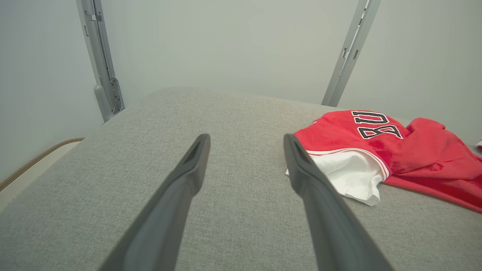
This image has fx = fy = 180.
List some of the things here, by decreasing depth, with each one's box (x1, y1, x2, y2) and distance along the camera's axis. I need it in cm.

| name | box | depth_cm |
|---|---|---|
| red jersey | [294, 111, 482, 212] | 26.6 |
| white cloth | [310, 148, 388, 206] | 26.2 |

